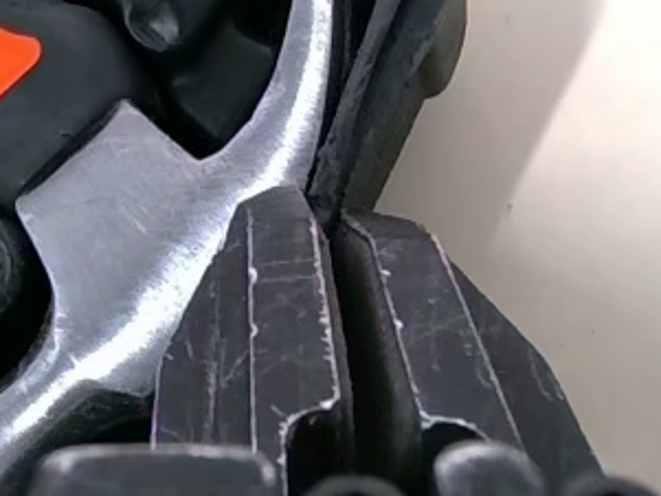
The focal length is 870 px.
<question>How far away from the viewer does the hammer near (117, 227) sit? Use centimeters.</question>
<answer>I'd estimate 9.7 cm.</answer>
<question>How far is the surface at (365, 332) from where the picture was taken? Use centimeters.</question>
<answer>It's 6.9 cm away.</answer>
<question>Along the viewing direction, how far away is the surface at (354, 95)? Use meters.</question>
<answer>Approximately 0.095 m.</answer>
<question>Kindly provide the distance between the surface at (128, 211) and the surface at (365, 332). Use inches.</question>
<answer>approx 1.5 in</answer>
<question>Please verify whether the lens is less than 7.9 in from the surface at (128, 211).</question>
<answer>yes</answer>
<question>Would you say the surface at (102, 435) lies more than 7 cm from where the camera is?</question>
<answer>yes</answer>
